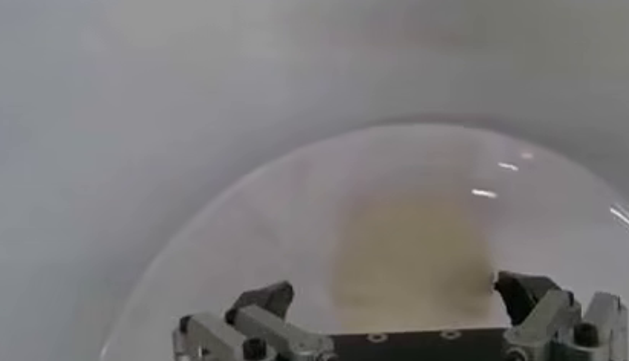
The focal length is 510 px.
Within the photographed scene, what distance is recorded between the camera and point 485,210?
248mm

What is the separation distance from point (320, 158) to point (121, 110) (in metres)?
0.10

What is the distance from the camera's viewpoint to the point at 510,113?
0.858 ft

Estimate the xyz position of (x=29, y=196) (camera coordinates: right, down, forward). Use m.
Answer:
(-0.136, 0.008, 0.258)

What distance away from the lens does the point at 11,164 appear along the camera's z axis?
258 millimetres

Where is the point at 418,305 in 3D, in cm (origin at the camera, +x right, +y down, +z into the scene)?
(5.3, 6.3, 25.3)

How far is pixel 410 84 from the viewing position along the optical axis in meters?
0.26

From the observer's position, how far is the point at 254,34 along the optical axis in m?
0.26

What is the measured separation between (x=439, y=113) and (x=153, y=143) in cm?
14.6

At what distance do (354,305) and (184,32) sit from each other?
0.16 metres

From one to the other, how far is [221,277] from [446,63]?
15.7cm

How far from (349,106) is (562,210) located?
12.2cm

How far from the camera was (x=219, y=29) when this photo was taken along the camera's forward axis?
259mm

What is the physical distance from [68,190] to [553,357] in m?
0.23

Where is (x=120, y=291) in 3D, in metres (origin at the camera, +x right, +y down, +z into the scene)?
(-0.094, 0.054, 0.258)

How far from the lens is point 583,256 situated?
0.25 m

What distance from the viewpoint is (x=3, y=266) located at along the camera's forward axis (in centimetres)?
25.8

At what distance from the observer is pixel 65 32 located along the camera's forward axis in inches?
10.16
